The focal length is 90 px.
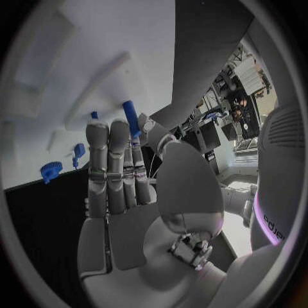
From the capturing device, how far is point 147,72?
9.2cm

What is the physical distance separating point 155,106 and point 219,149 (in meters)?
3.766

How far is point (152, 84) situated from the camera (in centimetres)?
11.6

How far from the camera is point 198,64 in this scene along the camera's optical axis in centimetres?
11.0

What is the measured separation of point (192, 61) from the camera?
10.0 centimetres

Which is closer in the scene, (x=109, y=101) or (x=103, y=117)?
(x=109, y=101)

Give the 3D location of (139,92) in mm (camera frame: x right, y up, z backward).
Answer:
(-19, 74, -117)

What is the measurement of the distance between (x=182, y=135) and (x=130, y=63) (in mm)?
1128

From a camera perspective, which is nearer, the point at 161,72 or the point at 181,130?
the point at 161,72

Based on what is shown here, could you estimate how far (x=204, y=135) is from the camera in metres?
1.057

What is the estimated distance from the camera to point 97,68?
5.5cm

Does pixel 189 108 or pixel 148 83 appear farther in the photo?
pixel 189 108

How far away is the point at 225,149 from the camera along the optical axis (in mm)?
2710

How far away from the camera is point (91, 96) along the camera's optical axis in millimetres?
73

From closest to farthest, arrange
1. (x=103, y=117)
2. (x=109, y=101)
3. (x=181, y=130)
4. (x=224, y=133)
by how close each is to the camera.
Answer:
(x=109, y=101) → (x=103, y=117) → (x=181, y=130) → (x=224, y=133)

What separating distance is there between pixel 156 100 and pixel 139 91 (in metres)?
0.058

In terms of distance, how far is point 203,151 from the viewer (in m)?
1.079

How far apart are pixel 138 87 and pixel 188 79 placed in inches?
4.39

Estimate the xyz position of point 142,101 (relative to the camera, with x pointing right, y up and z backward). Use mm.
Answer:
(-17, 75, -145)

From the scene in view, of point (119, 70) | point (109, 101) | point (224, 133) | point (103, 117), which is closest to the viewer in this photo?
point (119, 70)

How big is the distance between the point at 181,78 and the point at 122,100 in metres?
0.114

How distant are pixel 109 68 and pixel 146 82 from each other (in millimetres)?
58

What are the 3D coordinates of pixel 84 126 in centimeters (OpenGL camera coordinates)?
(-10.7, 3.4, -11.1)
